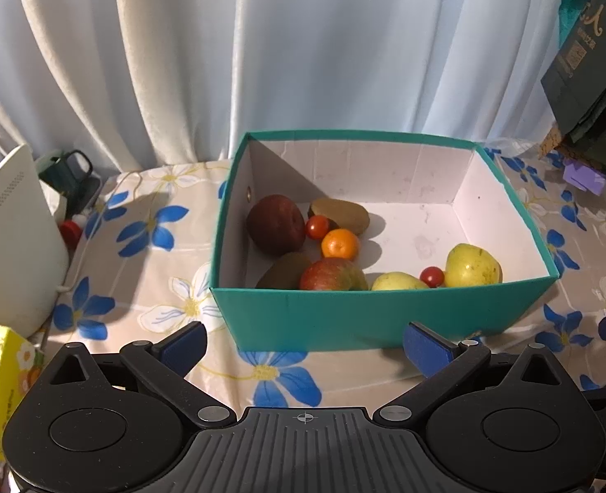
### How far apart are the surface at <389, 40> and the surface at <365, 348> in real space, point to point? Say it as you would aloud.
Forty-two centimetres

### closest to cam between the surface at <158, 389> and the teal box at <344, 316>? (Use "n/a" if it's out of view.)
The surface at <158, 389>

### Can the camera see the green mug right now?
Yes

### Which one's further back, the surface at <407, 224> or the surface at <350, 317>?
The surface at <407, 224>

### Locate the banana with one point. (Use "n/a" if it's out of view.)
n/a

### Locate a red-green apple with one point. (Use "n/a" if it's out of view.)
<329, 274>

### Locate the dark red apple with one point. (Use "n/a" if it's out of view.)
<275, 224>

